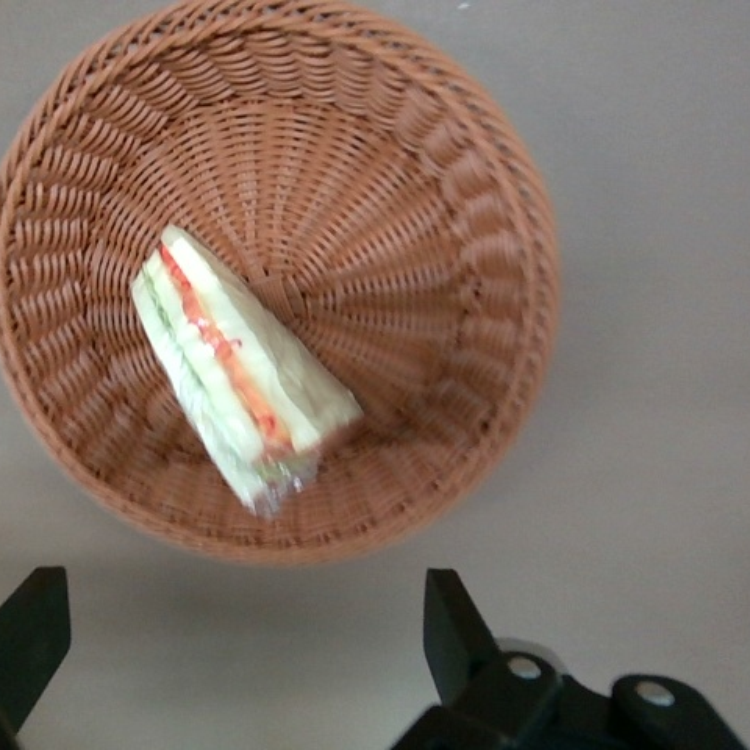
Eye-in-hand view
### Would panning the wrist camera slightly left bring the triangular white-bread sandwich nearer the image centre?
Yes

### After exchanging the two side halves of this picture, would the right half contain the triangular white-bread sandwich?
Yes

